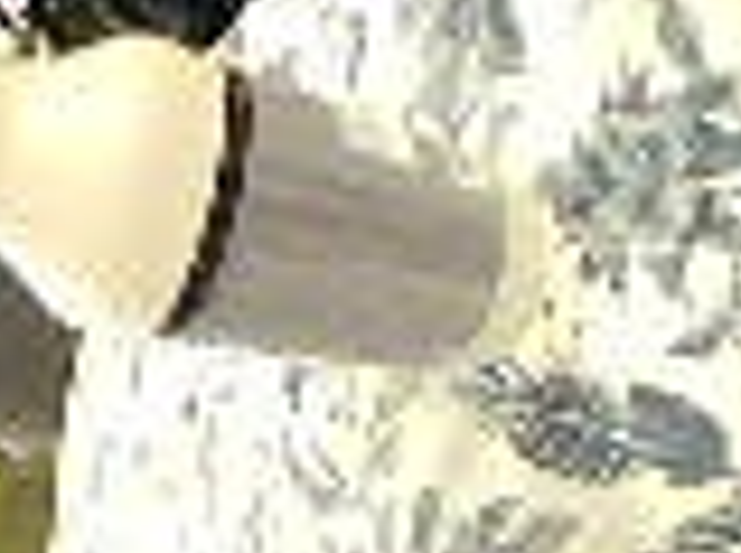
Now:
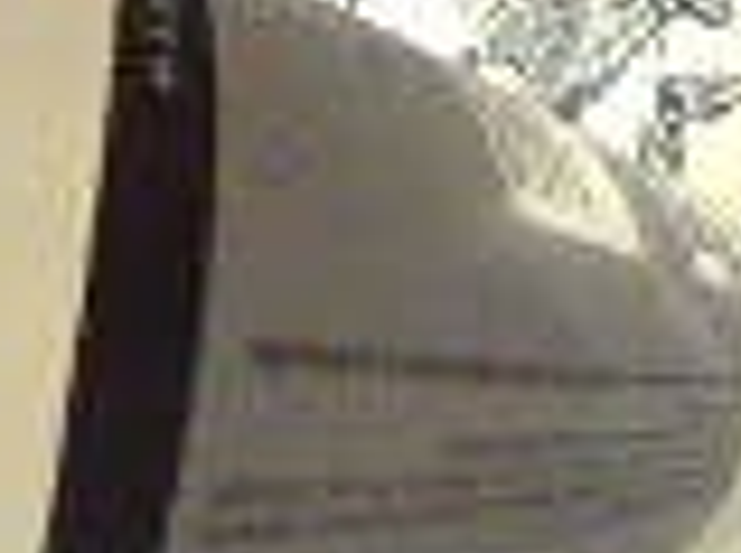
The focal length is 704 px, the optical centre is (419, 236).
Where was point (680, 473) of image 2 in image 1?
[445, 256]
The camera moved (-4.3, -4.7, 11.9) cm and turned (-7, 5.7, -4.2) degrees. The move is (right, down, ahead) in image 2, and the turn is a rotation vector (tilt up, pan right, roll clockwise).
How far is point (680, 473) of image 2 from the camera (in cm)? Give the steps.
In image 1: (445, 256)
Lens distortion: too large to triangulate
Depth ≈ 7.8 cm
